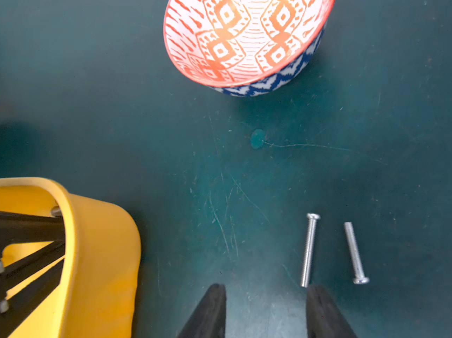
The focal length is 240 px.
Q1. If the gripper moves 2.1 cm in the direction it points, is it still short of the screw near [359, 280], or not? Yes or no?
A1. yes

Q2. Right or left: which way to slide the gripper toward the screw near [359, 280]?
A2. right

Q3. Calculate the end-effector-frame translation, excluding approach, that aligns the gripper with the orange patterned bowl near [247, 14]. A rough figure will do.
A3. 1 cm left, then 11 cm up

Q4. In gripper-forward terms, how far away is the orange patterned bowl near [247, 14] from the tips? A rough figure will do.
A4. around 17 cm

